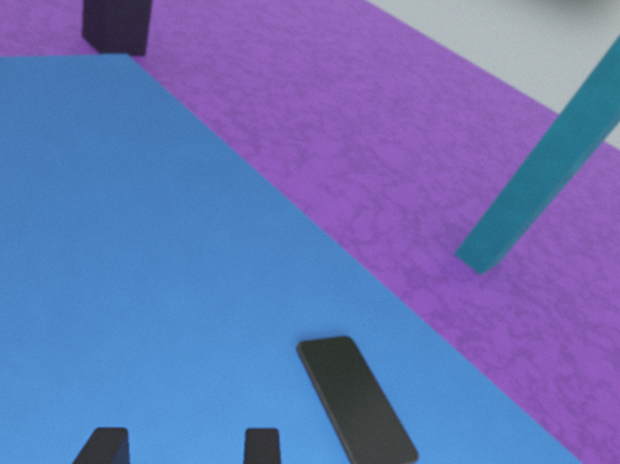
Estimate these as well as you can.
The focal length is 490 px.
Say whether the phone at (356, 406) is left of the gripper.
Nope.
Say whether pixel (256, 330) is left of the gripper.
Nope.
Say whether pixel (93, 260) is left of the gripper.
Yep.
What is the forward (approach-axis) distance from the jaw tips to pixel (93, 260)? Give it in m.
0.351 m.
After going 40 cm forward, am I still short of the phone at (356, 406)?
Nope.
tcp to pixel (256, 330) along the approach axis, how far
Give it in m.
0.335 m.
